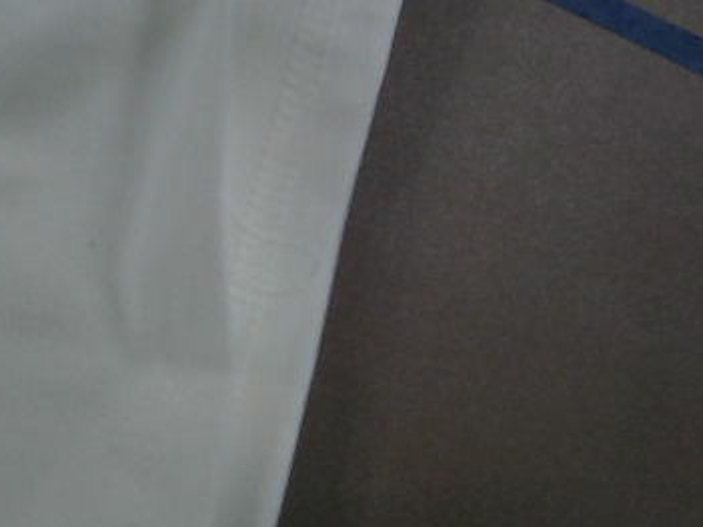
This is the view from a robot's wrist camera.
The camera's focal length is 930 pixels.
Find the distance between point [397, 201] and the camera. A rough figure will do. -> Its depth is about 19 cm.
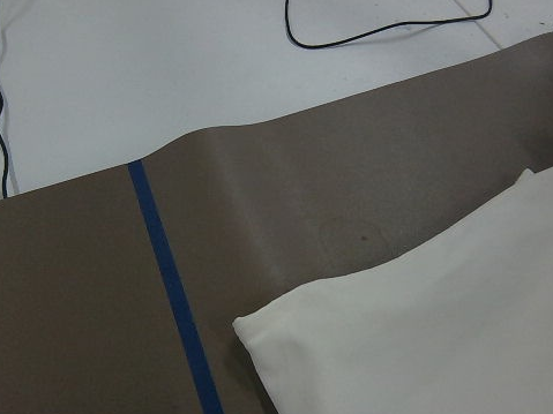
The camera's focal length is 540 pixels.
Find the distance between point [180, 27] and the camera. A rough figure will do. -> Its depth is about 63 cm.
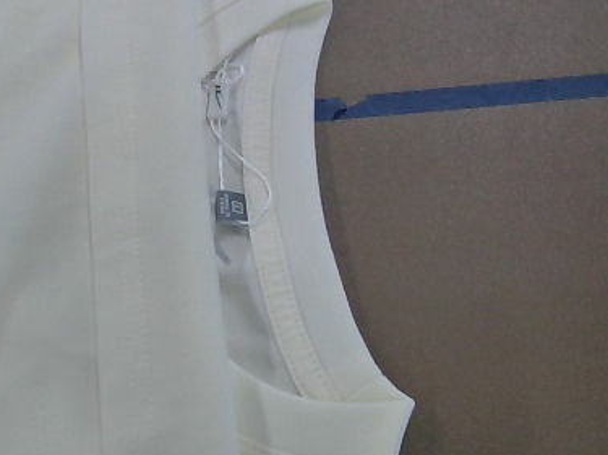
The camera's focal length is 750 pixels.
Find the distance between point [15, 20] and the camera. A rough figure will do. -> Its depth is about 32 cm.
